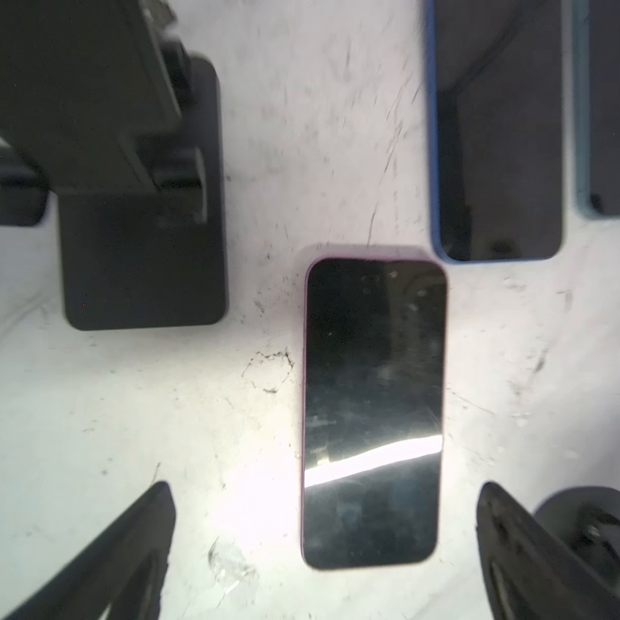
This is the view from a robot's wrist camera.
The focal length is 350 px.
### to point at the phone @ (376, 304) how must the gripper move in left right and up down
Use a full sentence.
To center the phone @ (376, 304) on the tool axis, the gripper moves 1.0 inches right and 0.4 inches up.

### Report the distance the phone @ (376, 304) lies ahead of the fingertips along the gripper's heading. Use a full sentence.
The along-axis distance from the fingertips to the phone @ (376, 304) works out to 3.6 inches.

